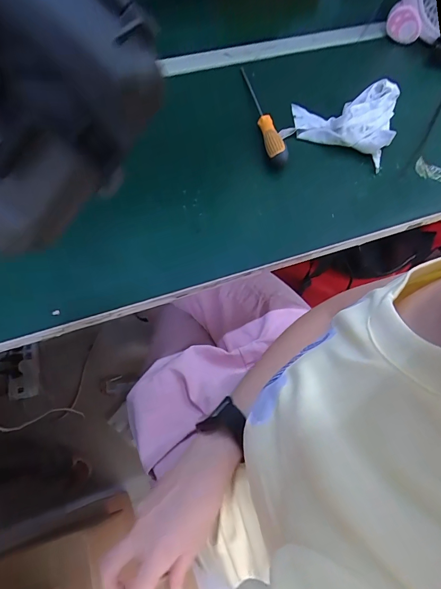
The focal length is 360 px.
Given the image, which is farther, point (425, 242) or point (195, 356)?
point (425, 242)

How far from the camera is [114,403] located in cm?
104.1

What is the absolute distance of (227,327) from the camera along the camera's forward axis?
55.1cm

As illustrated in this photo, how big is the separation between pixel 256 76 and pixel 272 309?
15.53 inches

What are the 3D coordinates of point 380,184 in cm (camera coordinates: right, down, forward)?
(23.6, -16.1, 52.3)

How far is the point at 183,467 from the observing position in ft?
1.129

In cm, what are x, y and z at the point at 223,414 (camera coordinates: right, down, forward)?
(0.3, 11.9, 35.2)

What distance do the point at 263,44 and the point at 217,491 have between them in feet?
2.289

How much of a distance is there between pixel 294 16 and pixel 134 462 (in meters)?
1.332

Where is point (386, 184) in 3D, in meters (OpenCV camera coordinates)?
(0.244, -0.162, 0.523)

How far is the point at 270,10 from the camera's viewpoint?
910 mm

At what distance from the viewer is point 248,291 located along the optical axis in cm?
55.8

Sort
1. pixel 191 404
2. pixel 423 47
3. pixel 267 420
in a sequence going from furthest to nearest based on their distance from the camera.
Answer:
pixel 423 47
pixel 191 404
pixel 267 420

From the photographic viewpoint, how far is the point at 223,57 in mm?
610

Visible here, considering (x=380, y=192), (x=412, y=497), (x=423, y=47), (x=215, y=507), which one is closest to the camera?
(x=412, y=497)

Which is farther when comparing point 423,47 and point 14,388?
point 14,388

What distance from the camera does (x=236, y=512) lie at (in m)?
0.333

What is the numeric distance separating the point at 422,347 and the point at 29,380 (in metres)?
1.102

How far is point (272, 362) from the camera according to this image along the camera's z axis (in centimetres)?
40.1

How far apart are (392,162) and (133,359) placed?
84.4cm

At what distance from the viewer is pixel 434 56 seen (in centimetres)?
63.8

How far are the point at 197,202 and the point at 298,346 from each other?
24.1 cm

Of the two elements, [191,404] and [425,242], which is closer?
[191,404]
